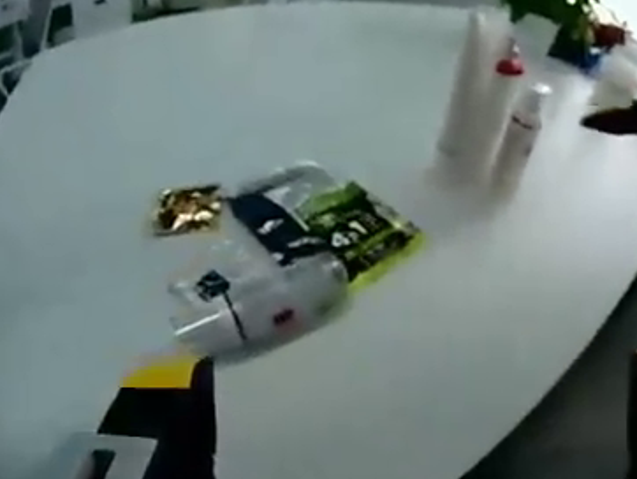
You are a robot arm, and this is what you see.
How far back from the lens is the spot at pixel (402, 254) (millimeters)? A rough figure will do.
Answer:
303
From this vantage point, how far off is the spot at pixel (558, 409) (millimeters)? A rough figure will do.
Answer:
197
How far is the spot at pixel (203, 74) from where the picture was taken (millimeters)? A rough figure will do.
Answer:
566
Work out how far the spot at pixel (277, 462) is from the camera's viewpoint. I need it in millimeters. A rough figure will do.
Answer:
189
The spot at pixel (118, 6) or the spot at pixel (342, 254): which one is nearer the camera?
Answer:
spot at pixel (342, 254)
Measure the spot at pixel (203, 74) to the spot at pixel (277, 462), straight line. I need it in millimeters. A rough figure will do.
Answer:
572
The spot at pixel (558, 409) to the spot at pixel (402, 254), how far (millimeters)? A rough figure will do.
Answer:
175
